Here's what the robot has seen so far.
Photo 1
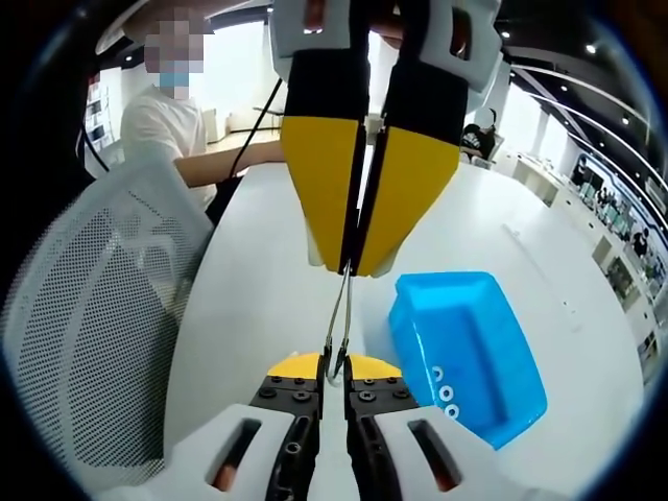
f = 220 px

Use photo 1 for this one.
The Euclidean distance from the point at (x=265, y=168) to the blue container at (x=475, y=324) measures 504 mm.
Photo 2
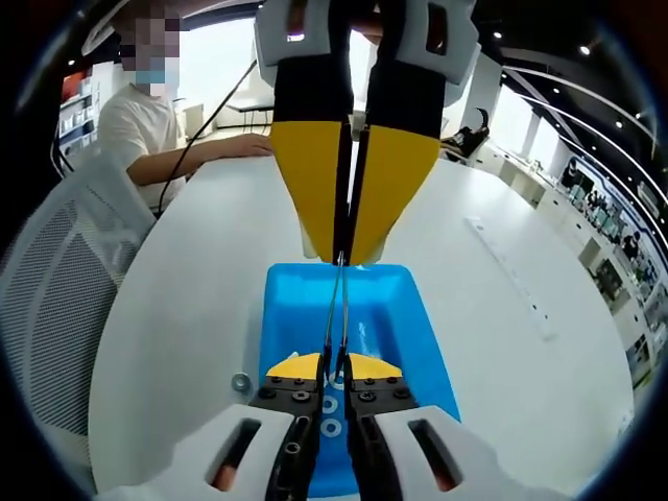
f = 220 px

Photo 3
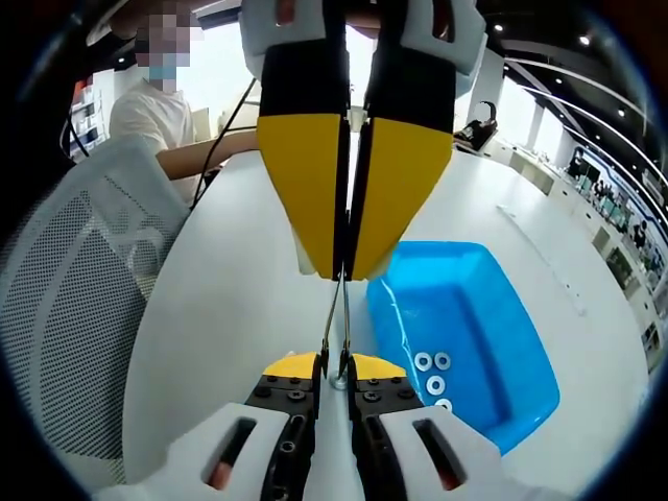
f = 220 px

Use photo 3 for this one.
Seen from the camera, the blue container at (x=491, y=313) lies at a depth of 157 mm.
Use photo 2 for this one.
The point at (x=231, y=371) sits 150 mm from the camera.
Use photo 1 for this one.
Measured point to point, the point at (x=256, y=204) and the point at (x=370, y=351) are 293 mm apart.
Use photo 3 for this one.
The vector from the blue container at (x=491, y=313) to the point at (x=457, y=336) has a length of 38 mm.
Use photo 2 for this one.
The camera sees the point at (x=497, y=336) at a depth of 202 mm.
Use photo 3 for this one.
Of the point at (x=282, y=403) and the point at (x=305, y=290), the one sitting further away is the point at (x=305, y=290).
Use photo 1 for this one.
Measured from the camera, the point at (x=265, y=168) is 471 mm away.
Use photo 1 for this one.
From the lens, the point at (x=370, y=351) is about 187 mm away.
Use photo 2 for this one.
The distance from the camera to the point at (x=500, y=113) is 2699 mm.
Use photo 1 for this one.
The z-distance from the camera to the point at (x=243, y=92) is 2952 mm.
